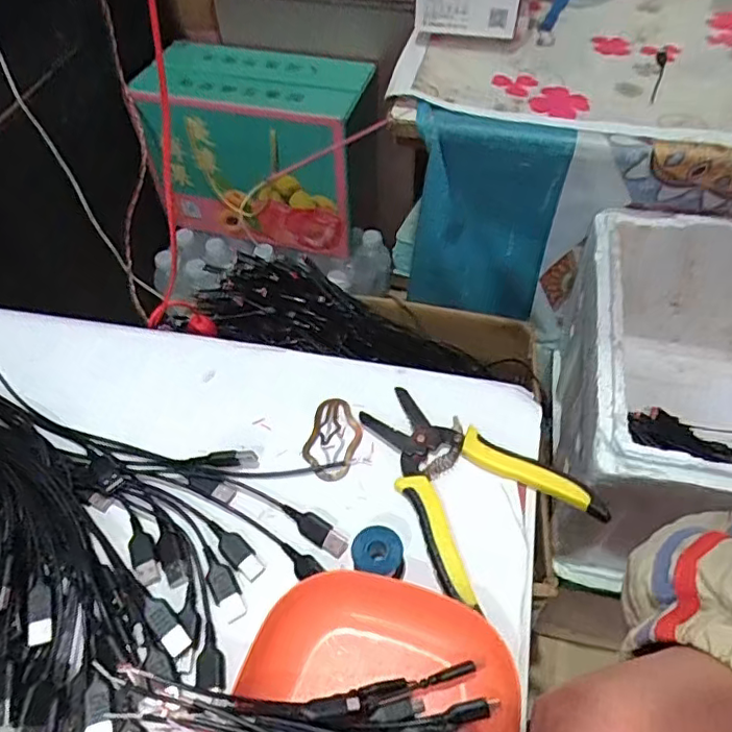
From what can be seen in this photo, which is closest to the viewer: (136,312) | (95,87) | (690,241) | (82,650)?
(82,650)

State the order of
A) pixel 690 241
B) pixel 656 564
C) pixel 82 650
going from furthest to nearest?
pixel 690 241
pixel 82 650
pixel 656 564

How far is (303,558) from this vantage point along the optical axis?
371 millimetres

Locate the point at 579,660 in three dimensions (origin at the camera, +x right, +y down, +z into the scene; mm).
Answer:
(283, 391, 799)

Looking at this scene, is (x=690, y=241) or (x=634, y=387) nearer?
(x=690, y=241)

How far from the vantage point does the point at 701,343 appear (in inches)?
31.01

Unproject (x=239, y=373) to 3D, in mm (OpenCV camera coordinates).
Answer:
(-97, 6, 460)

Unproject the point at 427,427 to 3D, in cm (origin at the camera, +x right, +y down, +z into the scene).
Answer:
(4.3, 4.3, 42.0)

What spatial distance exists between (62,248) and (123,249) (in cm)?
14.2

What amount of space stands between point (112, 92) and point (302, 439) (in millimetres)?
614

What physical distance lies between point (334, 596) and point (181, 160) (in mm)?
729

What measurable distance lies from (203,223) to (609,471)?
2.358 ft

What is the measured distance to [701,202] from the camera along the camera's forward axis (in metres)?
0.66

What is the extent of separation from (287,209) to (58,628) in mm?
673

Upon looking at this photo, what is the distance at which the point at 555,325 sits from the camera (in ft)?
2.82

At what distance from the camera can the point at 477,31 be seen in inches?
27.15

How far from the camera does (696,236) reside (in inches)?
26.84

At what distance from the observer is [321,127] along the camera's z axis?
0.76m

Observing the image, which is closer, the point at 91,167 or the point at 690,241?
the point at 690,241

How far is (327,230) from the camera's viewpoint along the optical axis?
3.005ft

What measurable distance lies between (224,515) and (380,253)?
26.80 inches

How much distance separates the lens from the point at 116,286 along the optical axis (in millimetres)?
843

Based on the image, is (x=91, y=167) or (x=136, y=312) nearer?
(x=91, y=167)
